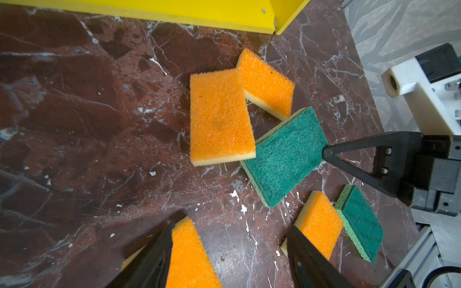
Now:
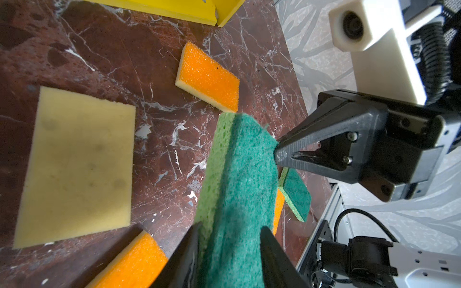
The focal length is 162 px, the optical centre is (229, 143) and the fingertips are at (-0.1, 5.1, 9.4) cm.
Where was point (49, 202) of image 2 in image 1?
[124, 172]
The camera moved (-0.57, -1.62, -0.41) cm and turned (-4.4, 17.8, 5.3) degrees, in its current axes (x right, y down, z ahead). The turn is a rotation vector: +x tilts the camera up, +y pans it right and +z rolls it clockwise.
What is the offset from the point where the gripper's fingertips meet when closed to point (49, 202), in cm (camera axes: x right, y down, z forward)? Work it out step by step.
In image 1: (124, 172)
Lens distortion: small
Corrected for the turn = (124, 172) rotated by (4.4, -17.8, -5.3) degrees = (38, 182)
Parallax in y = 182 - 202 = -20 px
Pixels from centre = 182 - 143 = 39 px
Depth = (focal length * move down - pixels from centre * move ahead) / parallax = (162 * (-1.62) - 39 * (-0.41)) / (-20) = (-262.44 - (-15.99)) / (-20) = -246.45 / (-20) = 12.3 cm
Right of the camera: about -13.7 cm
Down from the camera: about 4.2 cm
From the fingertips = (right, down, depth) - fingertips = (-13.7, 4.2, 12.3) - (-0.1, 5.1, 9.4) = (-13.6, -0.9, 2.9) cm
Between the fingers? no
